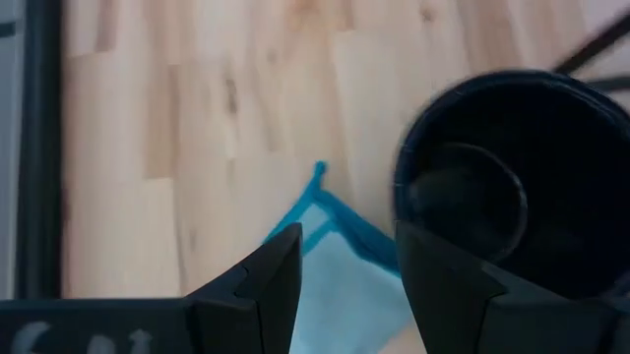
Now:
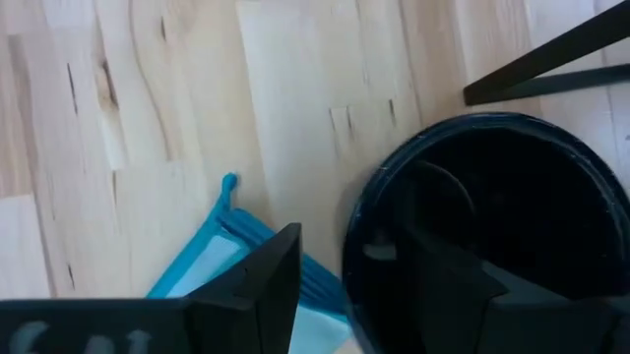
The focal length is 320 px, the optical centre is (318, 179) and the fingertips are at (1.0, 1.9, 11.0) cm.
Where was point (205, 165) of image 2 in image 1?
[299, 155]
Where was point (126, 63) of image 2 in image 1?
[246, 81]
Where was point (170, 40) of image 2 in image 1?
[278, 64]
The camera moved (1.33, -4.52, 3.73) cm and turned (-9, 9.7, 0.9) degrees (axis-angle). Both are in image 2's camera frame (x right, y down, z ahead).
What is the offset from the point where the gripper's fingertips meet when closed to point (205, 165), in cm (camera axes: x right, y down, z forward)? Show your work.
Same point in image 1: (299, 155)
Lens distortion: small
Corrected for the turn = (299, 155) rotated by (9, -9.7, -0.9) degrees = (241, 103)
Disparity in y = 103 - 165 = -62 px
Pixels from centre = 103 - 179 = -76 px
Depth = (focal length × move down - pixels from centre × move ahead) / disparity = (320 × (-4.52) - (-76) × 3.73) / (-62) = (-1446.4 - (-283.48)) / (-62) = -1162.92 / (-62) = 18.8 cm
Right of the camera = (x - centre x) × depth / focal length = (205 - 318) × 18.8 / 320 = -6.6 cm
Down from the camera = (y - centre y) × depth / focal length = (165 - 179) × 18.8 / 320 = -0.8 cm
Offset = (right, down, depth) - fingertips = (-6.6, -0.8, 18.8) - (1.0, 1.9, 11.0) = (-7.6, -2.7, 7.8) cm
Between the fingers? no
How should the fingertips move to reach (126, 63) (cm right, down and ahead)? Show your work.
Same point in image 1: (246, 81)
Lens distortion: small
Corrected for the turn = (246, 81) rotated by (9, -9.7, -0.9) degrees = (177, 17)
Disparity in x = 177 - 126 = 51 px
Pixels from centre = 177 - 318 = -141 px
Depth = (focal length × move right - pixels from centre × move ahead) / disparity = (320 × 1.33 - (-141) × 3.73) / 51 = (425.6 - (-525.93)) / 51 = 951.53 / 51 = 18.7 cm
Right of the camera ≈ -11.4 cm
Down from the camera ≈ -6.9 cm
Offset = (right, down, depth) - fingertips = (-11.4, -6.9, 18.7) - (1.0, 1.9, 11.0) = (-12.4, -8.8, 7.7) cm
Between the fingers? no
